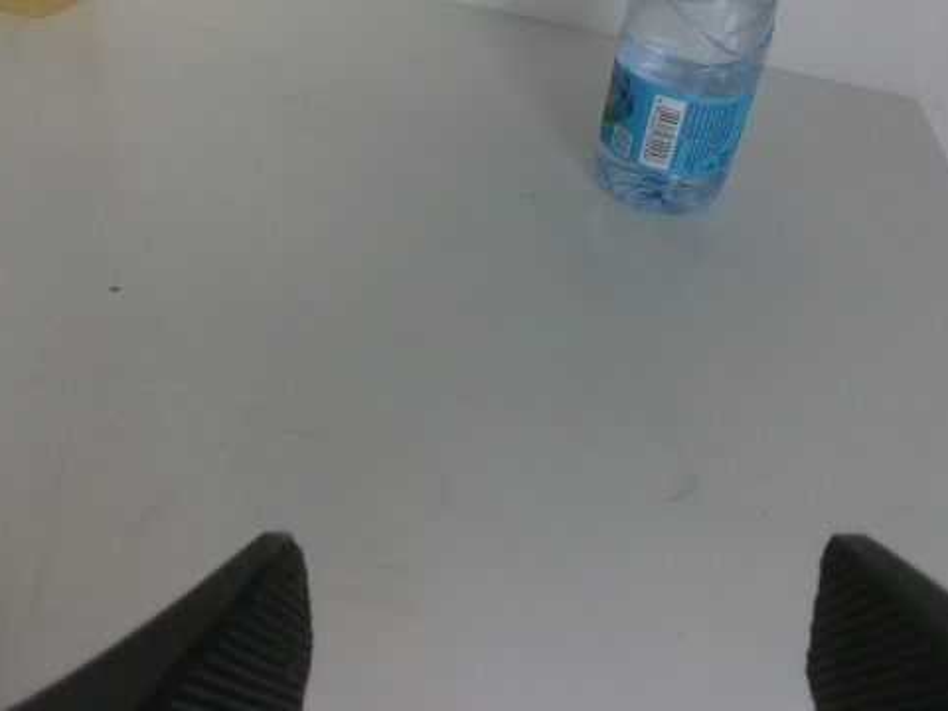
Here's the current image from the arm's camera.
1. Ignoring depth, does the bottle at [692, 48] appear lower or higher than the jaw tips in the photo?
Higher
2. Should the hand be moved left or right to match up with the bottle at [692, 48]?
Right
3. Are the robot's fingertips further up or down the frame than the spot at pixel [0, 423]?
Down
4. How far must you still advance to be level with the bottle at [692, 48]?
298 millimeters
